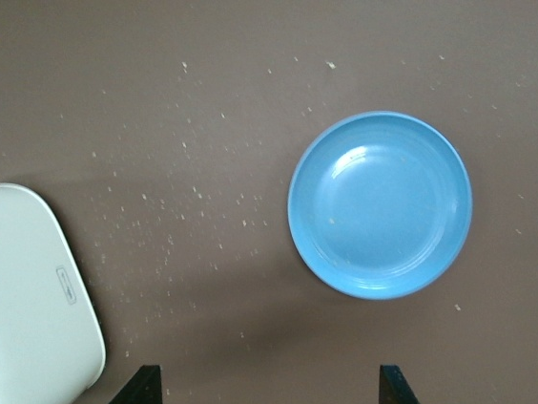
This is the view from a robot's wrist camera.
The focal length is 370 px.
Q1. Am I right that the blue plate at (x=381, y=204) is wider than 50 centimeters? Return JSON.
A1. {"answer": false}

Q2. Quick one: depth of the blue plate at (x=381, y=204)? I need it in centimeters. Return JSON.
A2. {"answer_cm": 40.9}

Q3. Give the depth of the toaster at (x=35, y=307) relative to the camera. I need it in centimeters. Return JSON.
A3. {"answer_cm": 30.8}

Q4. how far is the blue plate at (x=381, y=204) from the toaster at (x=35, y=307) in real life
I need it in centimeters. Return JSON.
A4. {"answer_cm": 34.2}

